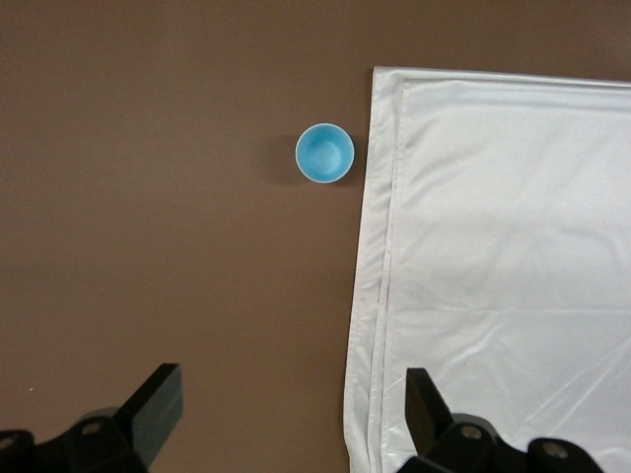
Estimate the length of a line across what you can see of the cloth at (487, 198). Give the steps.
Actual span ≈ 55.3 cm
Endpoints: (487, 73), (487, 418)
Apparent span = 418 − 73 = 345 px
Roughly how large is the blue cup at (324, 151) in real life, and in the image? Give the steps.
Actual span ≈ 8.4 cm
Endpoints: (324, 123), (324, 182)
Apparent span = 182 − 123 = 59 px
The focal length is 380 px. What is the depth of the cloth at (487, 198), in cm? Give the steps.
Depth = focal length × actual span ÷ apparent span = 380 × 55.3 ÷ 345 = 60.9 cm
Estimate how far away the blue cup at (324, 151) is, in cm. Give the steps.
Depth = focal length × actual span ÷ apparent span = 380 × 8.4 ÷ 59 = 54.1 cm
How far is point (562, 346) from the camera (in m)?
0.62
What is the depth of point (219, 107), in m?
0.57
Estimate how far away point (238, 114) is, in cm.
57.1
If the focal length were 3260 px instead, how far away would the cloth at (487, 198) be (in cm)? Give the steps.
Depth = focal length × actual span ÷ apparent span = 3260 × 55.3 ÷ 345 = 522.5 cm
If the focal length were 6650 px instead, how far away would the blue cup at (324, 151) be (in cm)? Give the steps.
Depth = focal length × actual span ÷ apparent span = 6650 × 8.4 ÷ 59 = 946.8 cm
